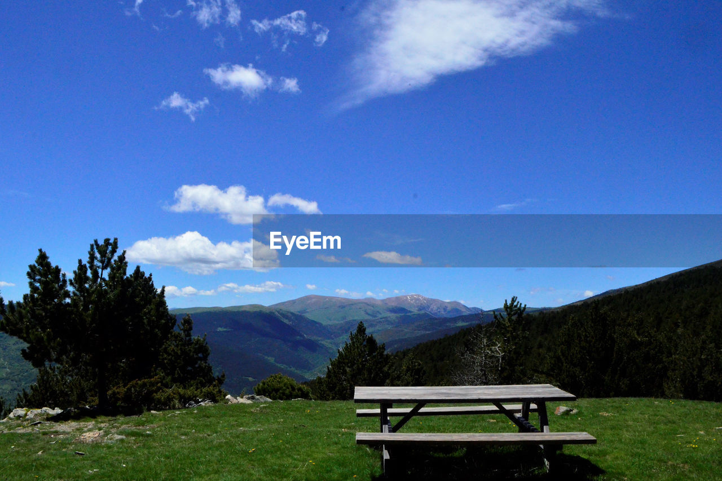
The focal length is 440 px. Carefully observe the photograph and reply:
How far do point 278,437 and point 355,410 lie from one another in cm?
616

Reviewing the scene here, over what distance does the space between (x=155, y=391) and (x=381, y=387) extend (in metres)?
18.3

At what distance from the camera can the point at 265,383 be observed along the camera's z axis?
36.2 m

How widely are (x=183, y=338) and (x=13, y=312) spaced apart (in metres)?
13.0

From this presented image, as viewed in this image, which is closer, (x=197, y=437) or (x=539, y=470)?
(x=539, y=470)

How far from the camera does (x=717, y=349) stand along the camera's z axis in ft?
86.1

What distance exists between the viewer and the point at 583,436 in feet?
24.1

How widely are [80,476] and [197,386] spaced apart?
2252 cm

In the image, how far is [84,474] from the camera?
8.27m

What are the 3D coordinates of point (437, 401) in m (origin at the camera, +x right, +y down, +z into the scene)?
(1.42, 2.97, 8.05)

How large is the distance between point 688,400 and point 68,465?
67.2 ft

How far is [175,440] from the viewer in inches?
454

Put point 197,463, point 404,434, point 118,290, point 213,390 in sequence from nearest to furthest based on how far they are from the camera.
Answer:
point 404,434, point 197,463, point 118,290, point 213,390

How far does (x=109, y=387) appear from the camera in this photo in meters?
26.6

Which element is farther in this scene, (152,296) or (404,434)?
(152,296)

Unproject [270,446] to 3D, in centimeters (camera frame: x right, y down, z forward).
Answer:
(-206, 471, 995)

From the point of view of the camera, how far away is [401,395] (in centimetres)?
845

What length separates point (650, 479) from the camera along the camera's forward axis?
24.4 ft

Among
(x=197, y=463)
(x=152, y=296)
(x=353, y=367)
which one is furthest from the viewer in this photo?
(x=353, y=367)

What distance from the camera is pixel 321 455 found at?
897 centimetres

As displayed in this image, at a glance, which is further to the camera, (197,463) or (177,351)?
(177,351)

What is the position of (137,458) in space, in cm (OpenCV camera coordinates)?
(-481, 469, 941)

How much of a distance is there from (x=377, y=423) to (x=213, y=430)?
488cm
